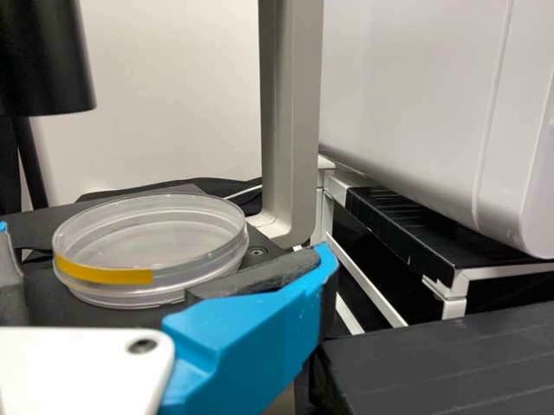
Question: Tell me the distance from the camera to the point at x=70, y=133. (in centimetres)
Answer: 63.8cm

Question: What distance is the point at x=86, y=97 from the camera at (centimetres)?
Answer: 16.5cm

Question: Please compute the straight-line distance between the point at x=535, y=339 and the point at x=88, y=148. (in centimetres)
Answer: 66.1cm

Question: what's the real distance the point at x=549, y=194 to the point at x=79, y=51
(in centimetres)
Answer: 22.1cm

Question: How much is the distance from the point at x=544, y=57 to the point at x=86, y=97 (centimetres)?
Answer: 19.8cm

